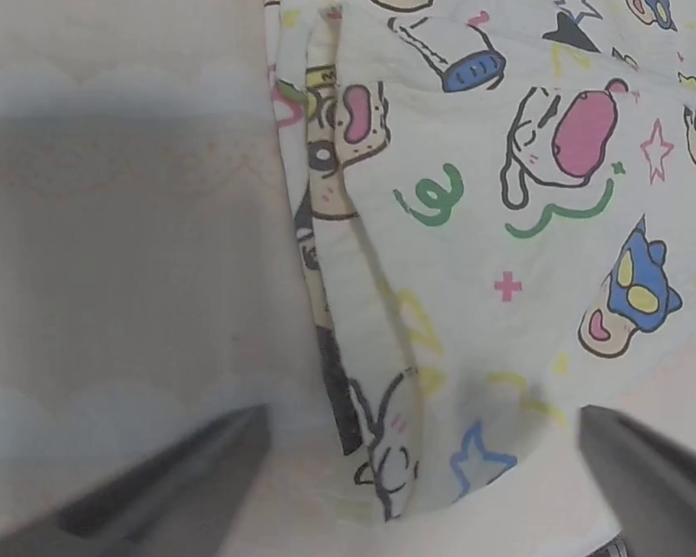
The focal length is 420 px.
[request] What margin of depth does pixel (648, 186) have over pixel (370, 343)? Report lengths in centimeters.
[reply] ~4.0 centimetres
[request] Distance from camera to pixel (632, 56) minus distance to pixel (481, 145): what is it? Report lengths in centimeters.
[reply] ~5.3 centimetres
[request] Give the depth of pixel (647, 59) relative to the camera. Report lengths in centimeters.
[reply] ~16.4 centimetres
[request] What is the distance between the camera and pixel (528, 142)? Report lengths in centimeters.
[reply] ~11.0 centimetres
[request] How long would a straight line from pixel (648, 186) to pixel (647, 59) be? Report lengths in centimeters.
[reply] ~9.7 centimetres
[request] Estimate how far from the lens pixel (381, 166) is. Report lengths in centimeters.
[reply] ~9.7 centimetres
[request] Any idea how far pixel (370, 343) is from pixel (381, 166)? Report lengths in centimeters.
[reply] ~4.1 centimetres
